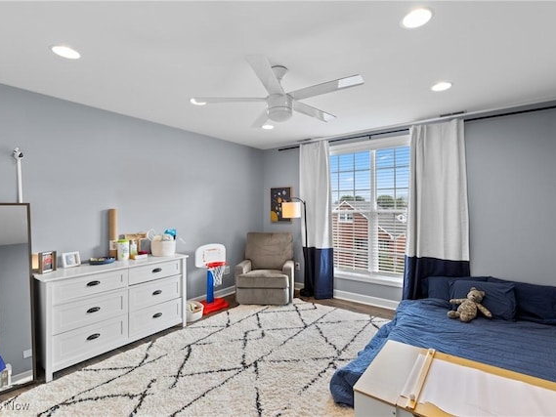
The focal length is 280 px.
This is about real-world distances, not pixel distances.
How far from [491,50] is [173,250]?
3.52 m

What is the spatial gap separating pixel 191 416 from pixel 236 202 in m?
3.20

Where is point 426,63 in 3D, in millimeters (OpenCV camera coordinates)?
(1098, -1067, 2023)

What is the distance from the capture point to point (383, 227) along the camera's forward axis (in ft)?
12.9

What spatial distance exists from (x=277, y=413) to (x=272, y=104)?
7.02ft

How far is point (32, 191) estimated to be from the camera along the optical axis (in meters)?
2.62

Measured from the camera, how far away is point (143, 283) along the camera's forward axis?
2.97 meters

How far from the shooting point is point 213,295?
4.02 metres

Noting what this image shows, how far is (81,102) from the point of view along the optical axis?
2.85 meters

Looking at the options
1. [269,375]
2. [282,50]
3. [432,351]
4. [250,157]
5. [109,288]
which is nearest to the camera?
[432,351]

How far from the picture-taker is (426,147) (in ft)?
11.1

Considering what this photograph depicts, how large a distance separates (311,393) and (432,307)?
163cm

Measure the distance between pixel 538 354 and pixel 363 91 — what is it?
2.47 metres

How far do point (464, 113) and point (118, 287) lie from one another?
409cm

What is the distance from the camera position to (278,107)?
80.1 inches

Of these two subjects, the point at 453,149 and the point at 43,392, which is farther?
the point at 453,149

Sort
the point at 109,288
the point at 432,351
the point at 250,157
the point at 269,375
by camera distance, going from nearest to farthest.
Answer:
the point at 432,351 → the point at 269,375 → the point at 109,288 → the point at 250,157

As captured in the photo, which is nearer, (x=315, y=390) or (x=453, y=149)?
(x=315, y=390)

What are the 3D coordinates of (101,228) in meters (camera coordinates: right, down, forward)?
(-1.91, 0.21, 3.10)

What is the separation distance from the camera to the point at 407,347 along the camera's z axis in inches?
59.8

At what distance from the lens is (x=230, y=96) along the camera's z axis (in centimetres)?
265

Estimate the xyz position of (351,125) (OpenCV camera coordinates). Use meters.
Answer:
(0.96, -1.09, 3.62)
